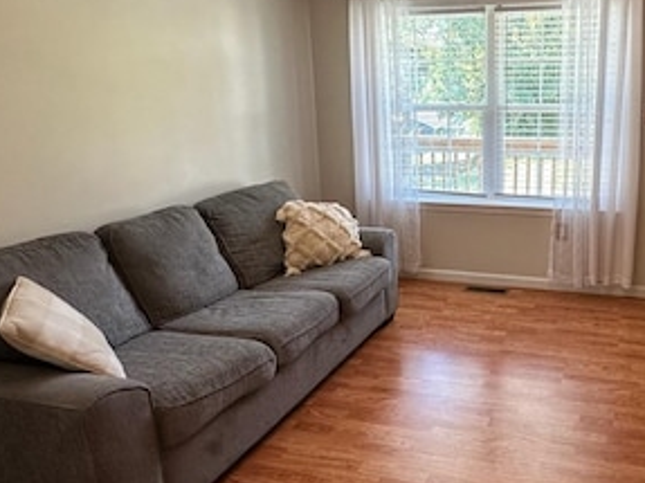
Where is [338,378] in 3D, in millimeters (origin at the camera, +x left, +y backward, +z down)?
(-121, -3074, 705)

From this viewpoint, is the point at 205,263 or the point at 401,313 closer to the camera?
the point at 205,263

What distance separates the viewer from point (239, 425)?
95.3 inches

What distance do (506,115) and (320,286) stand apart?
6.16ft

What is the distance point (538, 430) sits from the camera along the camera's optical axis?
238 centimetres

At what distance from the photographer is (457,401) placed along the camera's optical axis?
8.83ft

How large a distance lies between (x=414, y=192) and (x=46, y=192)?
2320 millimetres

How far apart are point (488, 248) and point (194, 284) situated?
213cm

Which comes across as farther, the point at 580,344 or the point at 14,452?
the point at 580,344

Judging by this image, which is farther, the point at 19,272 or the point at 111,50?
the point at 111,50

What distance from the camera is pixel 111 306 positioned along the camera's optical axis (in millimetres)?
2714

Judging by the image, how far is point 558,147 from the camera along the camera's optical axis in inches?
144

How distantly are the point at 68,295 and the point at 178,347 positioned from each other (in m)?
0.46

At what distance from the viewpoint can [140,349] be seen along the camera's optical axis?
2.57m

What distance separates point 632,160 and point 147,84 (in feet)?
9.43

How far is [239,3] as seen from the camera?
12.5ft

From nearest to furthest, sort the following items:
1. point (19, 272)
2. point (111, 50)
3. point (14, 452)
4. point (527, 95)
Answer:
point (14, 452) → point (19, 272) → point (111, 50) → point (527, 95)

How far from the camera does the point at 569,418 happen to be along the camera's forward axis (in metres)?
2.42

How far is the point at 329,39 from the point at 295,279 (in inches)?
80.6

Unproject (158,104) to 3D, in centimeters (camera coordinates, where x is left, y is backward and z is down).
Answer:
(80, -334, -73)

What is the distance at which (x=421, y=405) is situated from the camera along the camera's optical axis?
106 inches

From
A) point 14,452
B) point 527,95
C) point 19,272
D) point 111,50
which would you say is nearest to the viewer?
point 14,452

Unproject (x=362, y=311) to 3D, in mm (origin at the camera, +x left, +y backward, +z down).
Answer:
(-262, -3275, 386)
